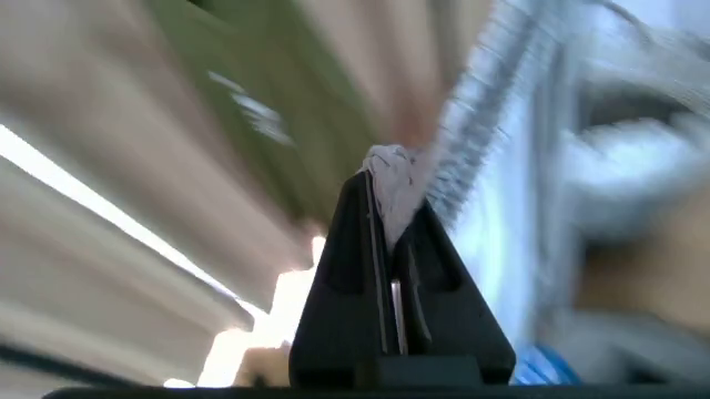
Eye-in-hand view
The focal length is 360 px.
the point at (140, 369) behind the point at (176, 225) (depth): 118 mm.
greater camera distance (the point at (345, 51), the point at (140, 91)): The point at (345, 51).
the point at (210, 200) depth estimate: 721 mm.
